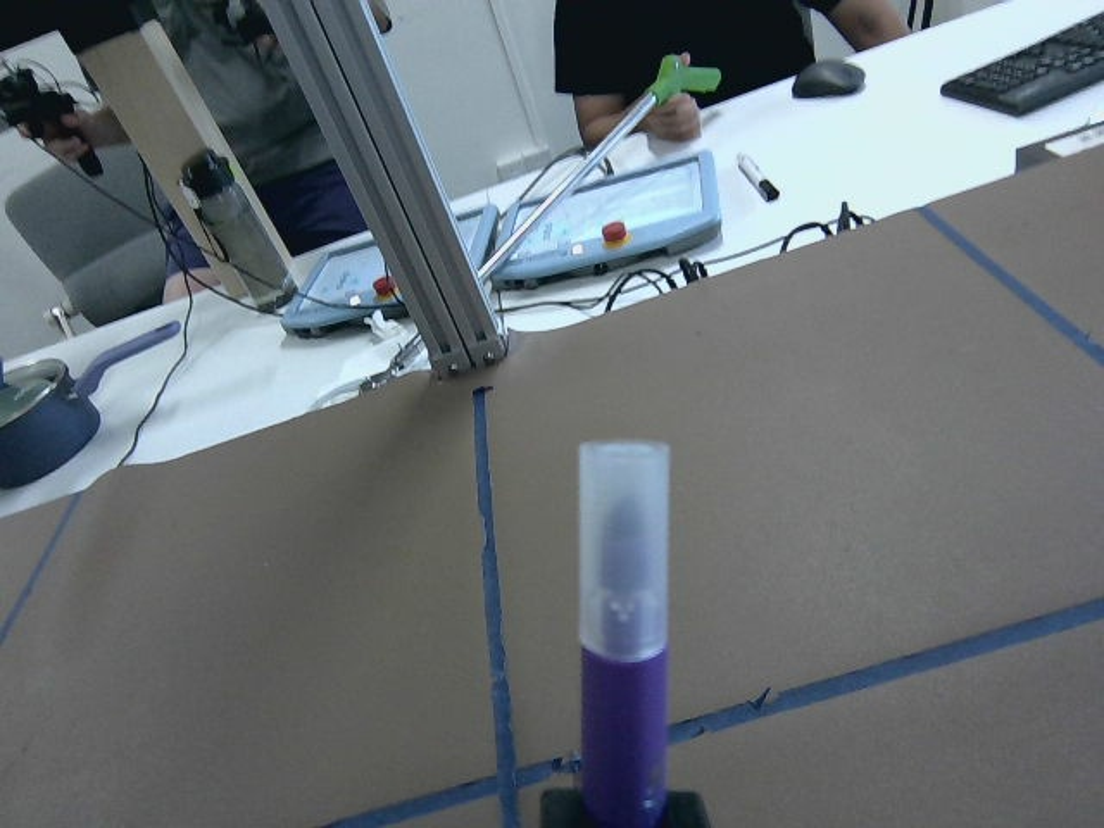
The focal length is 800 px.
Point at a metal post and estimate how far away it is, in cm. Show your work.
Position in the image: (404, 192)
Edge pixels: (354, 193), (429, 158)
Size in the image = sqrt((429 - 354)^2 + (193 - 158)^2) = 83 px
Real size: about 6.2 cm
Depth = focal length * real size / size in the image = 800 * 6.2 / 83 = 59.8 cm
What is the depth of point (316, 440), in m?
0.695
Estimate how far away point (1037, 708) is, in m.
0.343
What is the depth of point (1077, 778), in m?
0.317
